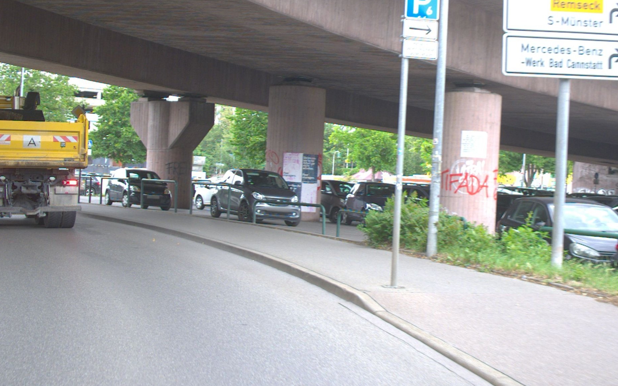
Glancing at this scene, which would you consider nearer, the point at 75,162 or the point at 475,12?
the point at 75,162

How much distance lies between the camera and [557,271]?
605 inches

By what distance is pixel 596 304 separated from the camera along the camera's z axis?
1276 cm

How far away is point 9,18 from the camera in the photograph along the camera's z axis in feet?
130

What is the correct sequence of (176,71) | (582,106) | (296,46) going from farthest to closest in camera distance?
1. (176,71)
2. (582,106)
3. (296,46)

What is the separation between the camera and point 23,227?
27282mm

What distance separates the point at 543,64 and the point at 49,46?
28.2m

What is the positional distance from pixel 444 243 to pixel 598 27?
15.6 feet

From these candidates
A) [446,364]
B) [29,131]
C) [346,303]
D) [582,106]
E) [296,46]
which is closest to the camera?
[446,364]

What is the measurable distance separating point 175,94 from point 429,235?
1251 inches

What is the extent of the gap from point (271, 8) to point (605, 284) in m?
14.6

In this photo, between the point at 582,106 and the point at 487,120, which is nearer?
the point at 487,120

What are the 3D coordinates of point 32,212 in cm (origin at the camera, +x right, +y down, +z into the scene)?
(-655, 47, 2706)

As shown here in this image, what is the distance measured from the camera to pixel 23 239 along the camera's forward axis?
75.6 ft

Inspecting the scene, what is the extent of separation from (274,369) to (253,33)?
23.0 metres

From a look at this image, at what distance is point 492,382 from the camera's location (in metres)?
8.21

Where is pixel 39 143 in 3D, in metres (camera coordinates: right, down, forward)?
(-6.11, -1.11, 25.95)

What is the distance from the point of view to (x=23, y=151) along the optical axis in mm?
25796

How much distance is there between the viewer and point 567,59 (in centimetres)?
1653

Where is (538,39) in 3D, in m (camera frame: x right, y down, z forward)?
(3.72, -2.48, 18.57)

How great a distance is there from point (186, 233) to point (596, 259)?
10.6m

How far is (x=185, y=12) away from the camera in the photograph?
28.9 meters

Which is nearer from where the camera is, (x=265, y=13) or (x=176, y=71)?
(x=265, y=13)
